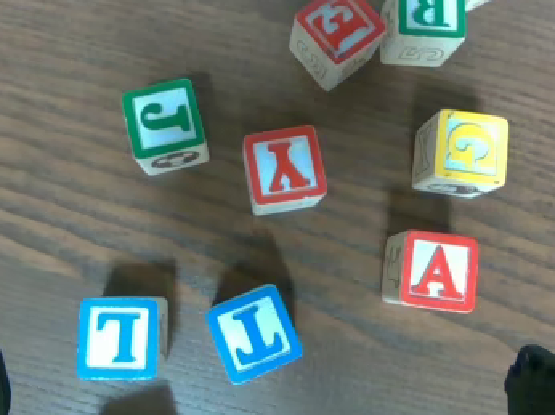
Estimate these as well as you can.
Where does the block at pixel (430, 271) sit laterally compared with the fingertips? 2.8 in right
Project the fingertip-to-block at pixel (430, 271) vector onto the approach axis: how long is it? 4.0 in
